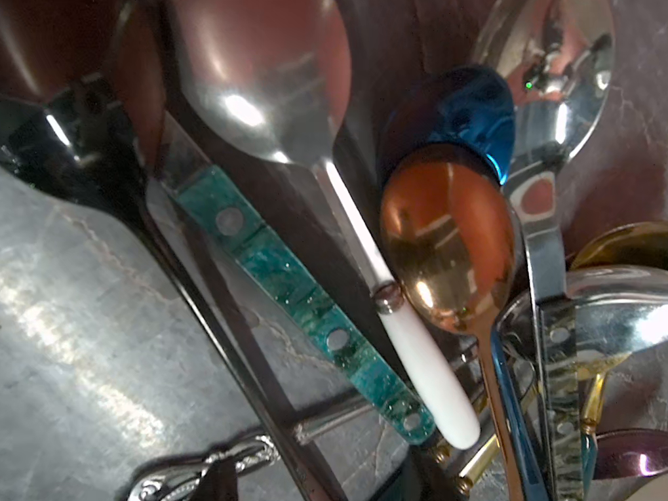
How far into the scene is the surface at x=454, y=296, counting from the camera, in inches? 4.9
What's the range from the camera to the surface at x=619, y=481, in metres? 0.260
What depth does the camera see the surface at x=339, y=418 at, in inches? 6.0
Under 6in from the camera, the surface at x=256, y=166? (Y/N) Y.
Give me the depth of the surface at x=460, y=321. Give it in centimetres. 13.1
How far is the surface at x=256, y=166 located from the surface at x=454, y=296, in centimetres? 6.3
